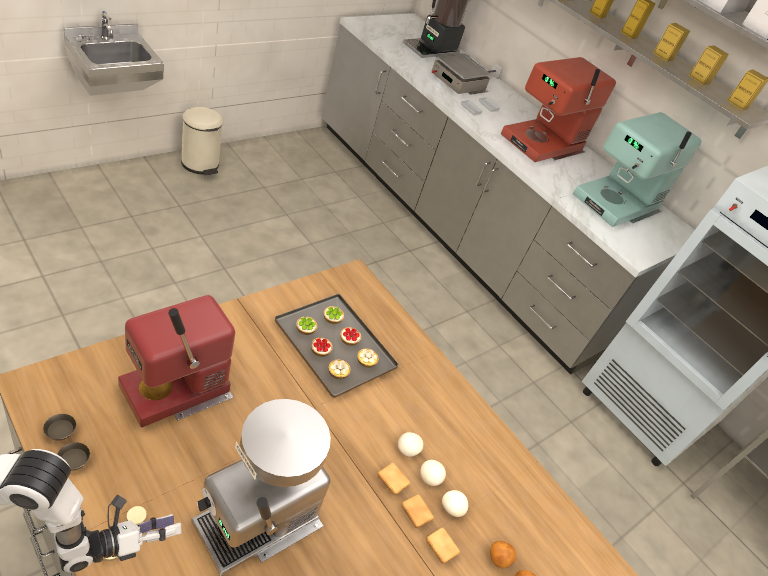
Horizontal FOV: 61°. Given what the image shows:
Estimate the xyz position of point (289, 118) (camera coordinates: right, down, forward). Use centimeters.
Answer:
(-71.0, -127.3, 489.1)

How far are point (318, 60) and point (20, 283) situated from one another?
2.509 metres

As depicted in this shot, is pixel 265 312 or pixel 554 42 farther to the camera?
pixel 554 42

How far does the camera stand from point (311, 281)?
2.621 meters

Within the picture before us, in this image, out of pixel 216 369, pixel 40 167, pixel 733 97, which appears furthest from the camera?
pixel 40 167

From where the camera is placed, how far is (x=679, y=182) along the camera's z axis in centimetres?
366.5

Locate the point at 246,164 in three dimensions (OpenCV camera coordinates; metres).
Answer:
(-0.963, -0.865, 4.561)

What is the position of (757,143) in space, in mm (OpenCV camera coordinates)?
(1888, -730, 3291)

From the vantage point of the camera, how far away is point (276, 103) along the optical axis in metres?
4.716

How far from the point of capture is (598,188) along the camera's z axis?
360.5 cm

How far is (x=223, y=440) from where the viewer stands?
6.667 feet

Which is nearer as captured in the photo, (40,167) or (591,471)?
(591,471)

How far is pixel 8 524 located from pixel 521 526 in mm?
1972

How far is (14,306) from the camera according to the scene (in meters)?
3.261

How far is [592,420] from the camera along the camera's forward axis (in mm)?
3688

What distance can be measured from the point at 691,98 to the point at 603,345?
1456mm

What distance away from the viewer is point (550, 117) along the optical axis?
390.1 centimetres

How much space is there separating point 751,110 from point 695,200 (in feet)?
1.943

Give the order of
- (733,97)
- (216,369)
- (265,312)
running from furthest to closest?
1. (733,97)
2. (265,312)
3. (216,369)

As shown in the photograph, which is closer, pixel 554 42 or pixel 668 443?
pixel 668 443

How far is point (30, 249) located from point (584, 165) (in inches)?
125.16

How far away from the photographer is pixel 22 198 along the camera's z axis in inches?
149.44

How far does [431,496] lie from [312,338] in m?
0.716
